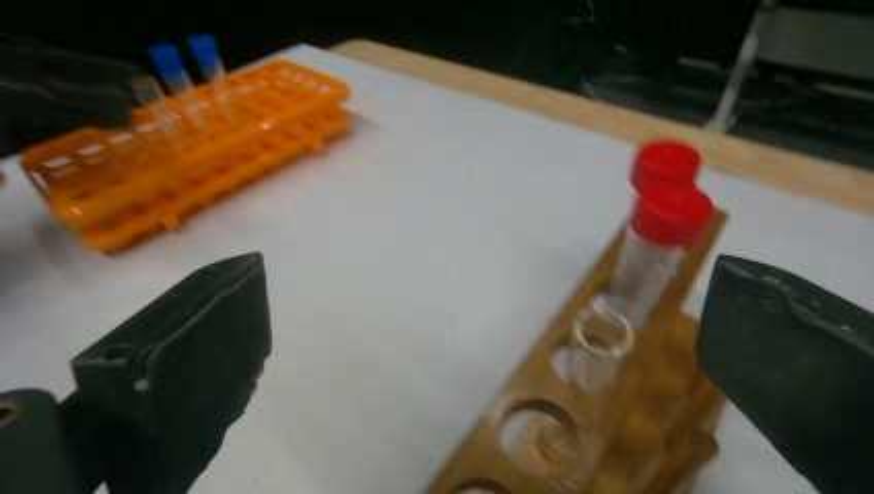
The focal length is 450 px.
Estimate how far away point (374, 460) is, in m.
0.210
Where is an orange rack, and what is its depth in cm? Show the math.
Pixel: (122, 180)
Endpoints: (51, 207), (343, 100)
Size in pixels = sqrt((343 - 51)**2 + (207 - 100)**2) = 311 px
Physical size ~ 22.8 cm
Depth = focal length * physical size / size in pixels = 450 * 22.8 / 311 = 33.0 cm
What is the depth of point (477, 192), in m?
0.356
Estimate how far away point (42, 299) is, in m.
0.300
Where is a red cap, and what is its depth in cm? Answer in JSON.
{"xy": [673, 213], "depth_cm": 12.6}
